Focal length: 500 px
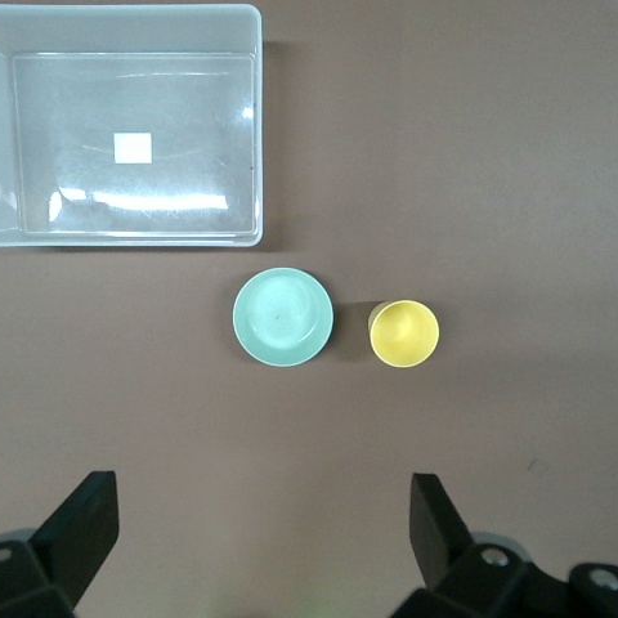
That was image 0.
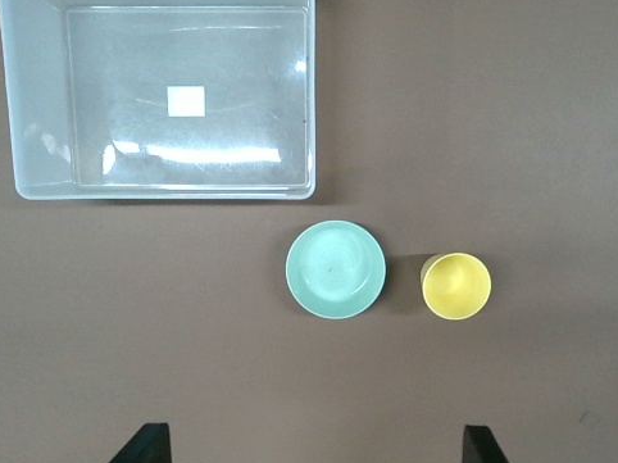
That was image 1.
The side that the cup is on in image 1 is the right.
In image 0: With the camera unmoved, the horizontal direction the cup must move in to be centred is left.
